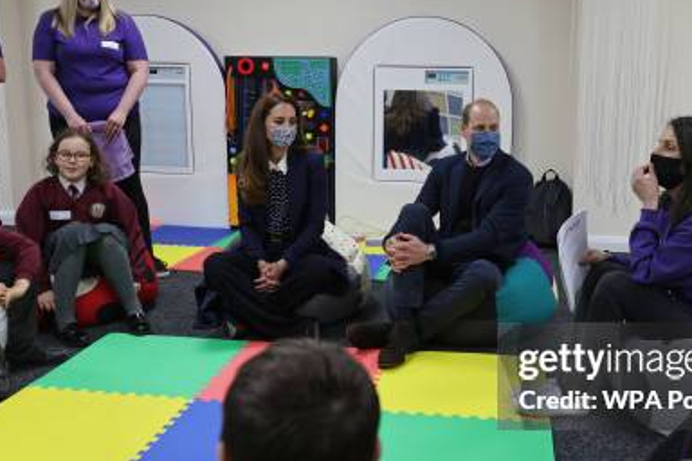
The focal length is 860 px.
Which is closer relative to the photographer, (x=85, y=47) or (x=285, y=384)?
(x=285, y=384)

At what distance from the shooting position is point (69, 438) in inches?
115

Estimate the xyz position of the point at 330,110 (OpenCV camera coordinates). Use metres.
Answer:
(-0.10, -0.84, 6.09)

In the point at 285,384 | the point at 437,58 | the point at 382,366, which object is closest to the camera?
the point at 285,384

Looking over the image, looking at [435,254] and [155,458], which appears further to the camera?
[435,254]

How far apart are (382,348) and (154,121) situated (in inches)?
133

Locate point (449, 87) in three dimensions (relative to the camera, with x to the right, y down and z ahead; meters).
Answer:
(0.71, -0.98, 5.87)

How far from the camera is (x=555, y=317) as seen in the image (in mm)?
4092

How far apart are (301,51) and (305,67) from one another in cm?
15

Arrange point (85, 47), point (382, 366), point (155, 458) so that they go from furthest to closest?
point (85, 47)
point (382, 366)
point (155, 458)

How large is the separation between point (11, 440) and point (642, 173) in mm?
2385

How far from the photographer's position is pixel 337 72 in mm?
6078

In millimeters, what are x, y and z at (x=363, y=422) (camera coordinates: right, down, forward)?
(20, 226, 1011)

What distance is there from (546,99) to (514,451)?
3542 millimetres

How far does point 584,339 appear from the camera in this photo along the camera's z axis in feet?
10.5

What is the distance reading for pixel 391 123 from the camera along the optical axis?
19.7 feet

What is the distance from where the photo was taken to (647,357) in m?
2.93

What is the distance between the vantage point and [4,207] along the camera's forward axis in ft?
21.5

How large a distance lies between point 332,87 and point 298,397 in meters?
5.20

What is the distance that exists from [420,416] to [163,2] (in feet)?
14.0

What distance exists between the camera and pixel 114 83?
184 inches

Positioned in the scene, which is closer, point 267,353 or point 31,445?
point 267,353

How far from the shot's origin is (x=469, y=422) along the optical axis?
2.99 m
